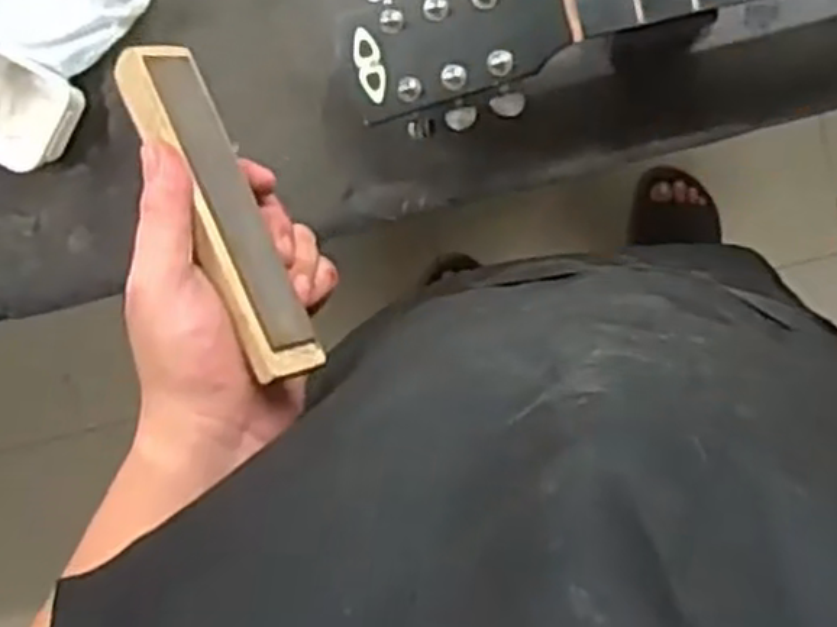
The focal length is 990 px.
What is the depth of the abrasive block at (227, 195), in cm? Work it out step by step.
Edge pixels: (142, 46), (293, 378)
Actual span ≈ 17.7 cm
Span in pixels = √((293 - 142)² + (378 - 46)²) = 365 px
Distance = focal length × actual span / span in pixels = 990 × 17.7 / 365 = 48.0 cm
